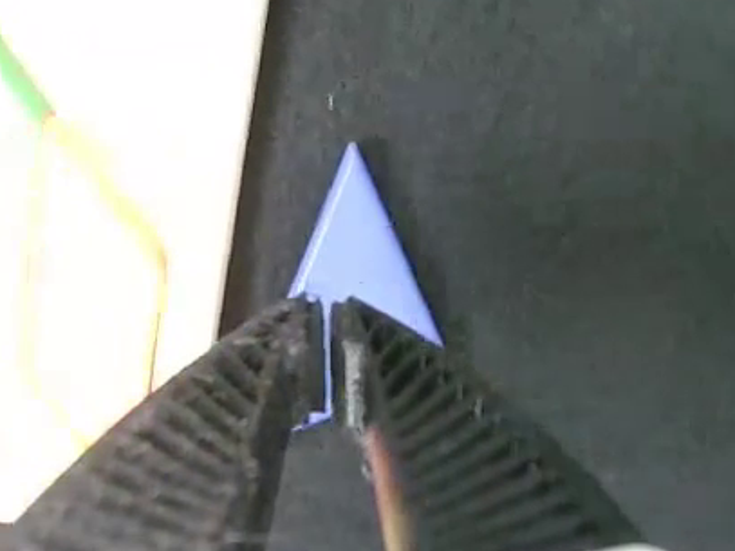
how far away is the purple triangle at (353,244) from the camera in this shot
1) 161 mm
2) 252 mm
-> 1)
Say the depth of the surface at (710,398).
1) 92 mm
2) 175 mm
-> 2)
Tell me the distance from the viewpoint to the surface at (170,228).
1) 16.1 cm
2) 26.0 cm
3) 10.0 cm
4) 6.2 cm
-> 1)
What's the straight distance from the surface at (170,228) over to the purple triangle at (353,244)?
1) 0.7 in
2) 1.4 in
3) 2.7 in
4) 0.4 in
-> 2)
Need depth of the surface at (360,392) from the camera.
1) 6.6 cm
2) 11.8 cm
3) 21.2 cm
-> 2)
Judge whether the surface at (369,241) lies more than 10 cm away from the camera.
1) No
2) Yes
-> 2)
